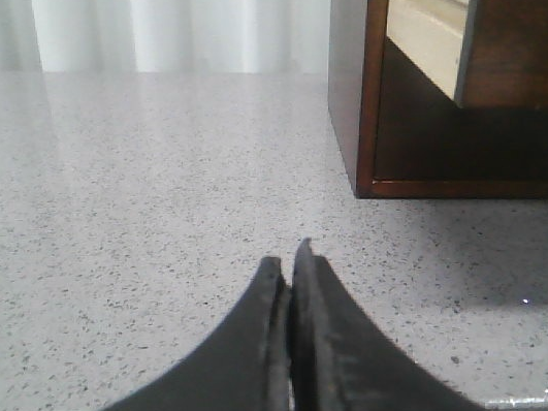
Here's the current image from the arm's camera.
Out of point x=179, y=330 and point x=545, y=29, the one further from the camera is point x=179, y=330.
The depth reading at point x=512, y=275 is 28 cm.
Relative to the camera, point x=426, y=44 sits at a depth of 23 cm.
